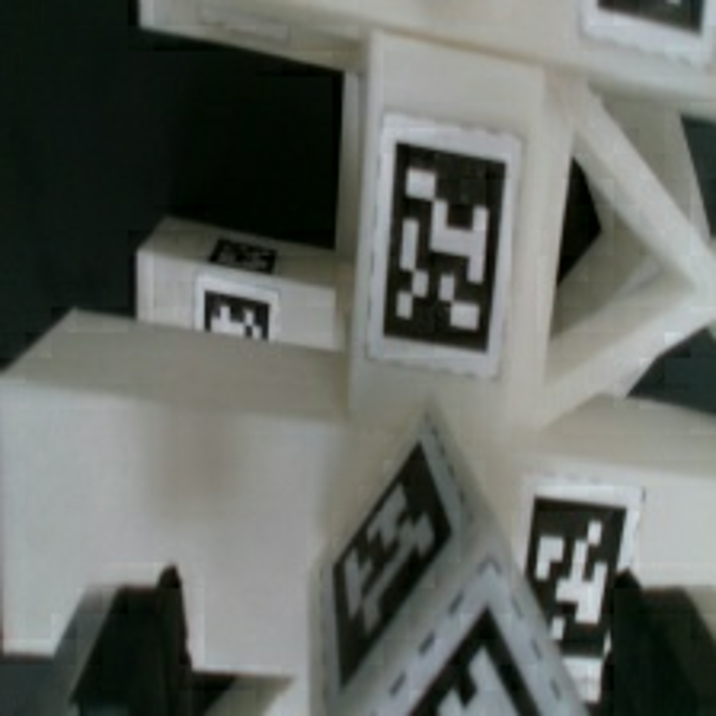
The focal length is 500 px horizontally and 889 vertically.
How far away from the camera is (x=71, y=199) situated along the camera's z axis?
0.179 meters

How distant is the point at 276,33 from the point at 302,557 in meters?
0.094

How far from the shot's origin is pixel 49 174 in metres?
0.177

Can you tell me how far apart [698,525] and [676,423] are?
21mm

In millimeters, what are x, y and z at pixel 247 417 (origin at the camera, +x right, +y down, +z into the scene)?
(-20, 6, 89)

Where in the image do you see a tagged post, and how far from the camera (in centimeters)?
(442,231), 8.9 centimeters

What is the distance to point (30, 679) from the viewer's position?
0.668 ft

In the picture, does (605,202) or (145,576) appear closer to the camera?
(145,576)

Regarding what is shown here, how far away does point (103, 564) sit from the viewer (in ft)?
0.299

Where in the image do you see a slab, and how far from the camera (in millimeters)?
[177, 433], 89 millimeters

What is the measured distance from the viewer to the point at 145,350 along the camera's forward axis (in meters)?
0.101

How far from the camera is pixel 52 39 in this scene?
17.0 centimetres

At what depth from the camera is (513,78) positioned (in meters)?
0.086

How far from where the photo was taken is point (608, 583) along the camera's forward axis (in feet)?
0.340

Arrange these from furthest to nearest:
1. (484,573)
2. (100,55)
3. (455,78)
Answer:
(100,55)
(455,78)
(484,573)

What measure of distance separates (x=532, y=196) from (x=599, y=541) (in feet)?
0.138

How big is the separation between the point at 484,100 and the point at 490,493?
0.136 feet

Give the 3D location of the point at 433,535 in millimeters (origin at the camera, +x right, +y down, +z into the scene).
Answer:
(10, 15, 71)

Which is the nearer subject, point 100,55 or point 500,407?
point 500,407
